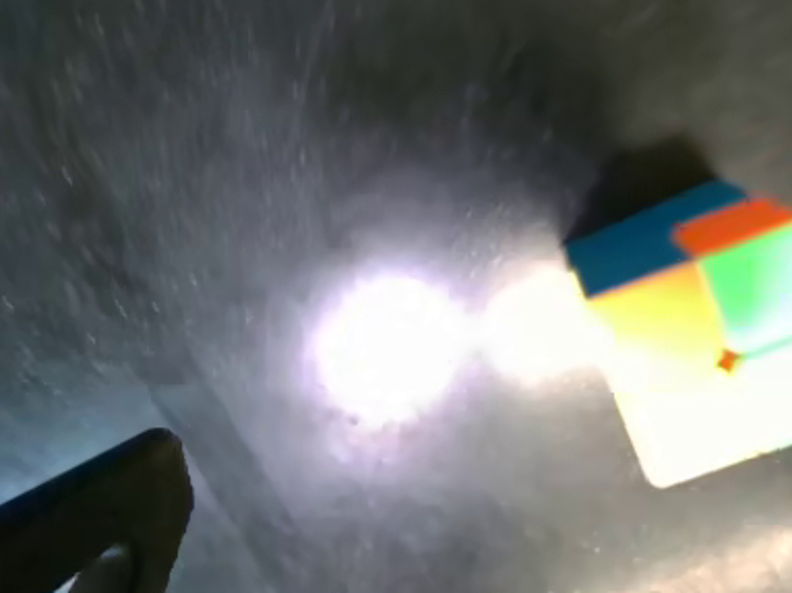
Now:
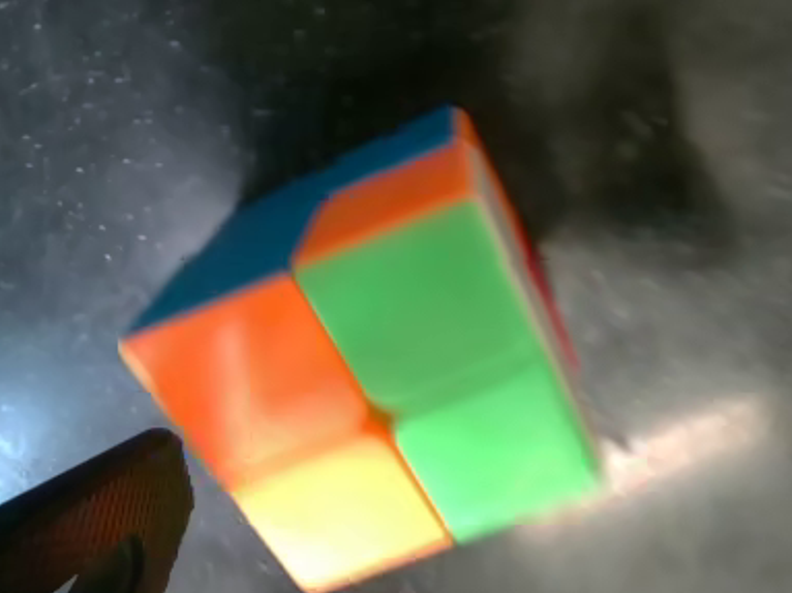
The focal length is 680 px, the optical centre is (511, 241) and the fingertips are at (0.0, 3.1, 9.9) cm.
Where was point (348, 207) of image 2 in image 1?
[710, 227]
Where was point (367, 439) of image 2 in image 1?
[719, 371]
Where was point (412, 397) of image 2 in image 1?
[753, 347]
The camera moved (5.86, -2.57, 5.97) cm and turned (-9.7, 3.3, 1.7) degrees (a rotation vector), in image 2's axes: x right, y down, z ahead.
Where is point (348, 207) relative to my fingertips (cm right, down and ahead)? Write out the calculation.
In image 1: (710, 227)
Lens distortion: small
Without the rotation = (710, 227) rotated by (9.7, -3.3, -1.7) degrees = (669, 106)
Disparity in x = 669 - 348 = 321 px
Pixels from centre = 669 - 511 = 158 px
Depth = (focal length × move right - pixels from centre × move ahead) / disparity = (680 × 5.86 - 158 × 5.97) / 321 = (3984.8 - 943.26) / 321 = 3041.54 / 321 = 9.5 cm
Right of the camera = (x - centre x) × depth / focal length = (348 - 511) × 9.5 / 680 = -2.3 cm
Down from the camera = (y - centre y) × depth / focal length = (207 - 241) × 9.5 / 680 = -0.5 cm
From the fingertips = (right, down, depth) - fingertips = (-2.3, -0.5, 9.5) - (0.0, 3.1, 9.9) = (-2.3, -3.6, -0.4) cm
Between the fingers? no
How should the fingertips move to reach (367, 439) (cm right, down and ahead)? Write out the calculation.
In image 1: (719, 371)
Lens distortion: small
Without the rotation = (719, 371) rotated by (9.7, -3.3, -1.7) degrees = (676, 248)
Disparity in x = 676 - 367 = 309 px
Pixels from centre = 676 - 511 = 165 px
Depth = (focal length × move right - pixels from centre × move ahead) / disparity = (680 × 5.86 - 165 × 5.97) / 309 = (3984.8 - 985.05) / 309 = 2999.75 / 309 = 9.7 cm
Right of the camera = (x - centre x) × depth / focal length = (367 - 511) × 9.7 / 680 = -2.1 cm
Down from the camera = (y - centre y) × depth / focal length = (439 - 241) × 9.7 / 680 = 2.8 cm
From the fingertips = (right, down, depth) - fingertips = (-2.1, 2.8, 9.7) - (0.0, 3.1, 9.9) = (-2.1, -0.3, -0.2) cm
Between the fingers? maybe
